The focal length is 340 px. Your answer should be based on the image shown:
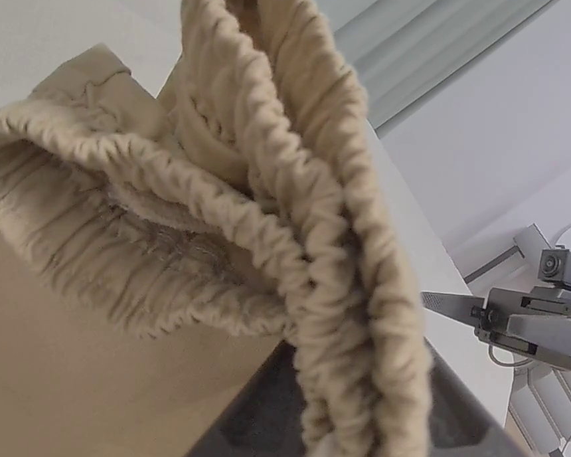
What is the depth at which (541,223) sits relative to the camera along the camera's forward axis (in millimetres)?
2013

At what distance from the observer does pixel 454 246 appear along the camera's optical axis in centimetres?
222.3

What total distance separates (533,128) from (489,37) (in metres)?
0.622

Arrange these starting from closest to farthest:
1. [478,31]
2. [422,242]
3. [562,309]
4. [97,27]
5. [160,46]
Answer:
[562,309]
[97,27]
[160,46]
[422,242]
[478,31]

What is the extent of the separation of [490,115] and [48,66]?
215.5 centimetres

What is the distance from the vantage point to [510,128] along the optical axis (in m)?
1.719

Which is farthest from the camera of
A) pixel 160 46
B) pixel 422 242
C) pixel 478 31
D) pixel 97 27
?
pixel 478 31

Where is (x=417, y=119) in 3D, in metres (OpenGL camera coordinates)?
(0.829, 0.669, -1.994)

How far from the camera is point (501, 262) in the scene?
2120 millimetres

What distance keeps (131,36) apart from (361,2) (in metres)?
1.227

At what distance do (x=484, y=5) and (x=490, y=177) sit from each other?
101.0cm

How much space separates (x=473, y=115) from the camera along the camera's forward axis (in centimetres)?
181.3

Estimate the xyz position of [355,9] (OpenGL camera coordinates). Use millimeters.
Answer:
(279, 924, -1250)

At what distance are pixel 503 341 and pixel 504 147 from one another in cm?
195.5

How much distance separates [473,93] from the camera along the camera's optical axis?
1.792 meters

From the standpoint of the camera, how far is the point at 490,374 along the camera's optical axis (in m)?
0.711

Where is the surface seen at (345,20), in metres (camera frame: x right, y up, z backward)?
(0.243, 0.896, -1.303)

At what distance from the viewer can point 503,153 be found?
5.793ft

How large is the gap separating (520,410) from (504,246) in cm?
110.5

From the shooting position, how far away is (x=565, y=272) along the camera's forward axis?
0.227 metres

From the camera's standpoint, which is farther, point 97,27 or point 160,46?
point 160,46

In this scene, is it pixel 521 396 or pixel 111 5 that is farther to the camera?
pixel 521 396

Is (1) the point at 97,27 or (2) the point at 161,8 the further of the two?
(2) the point at 161,8
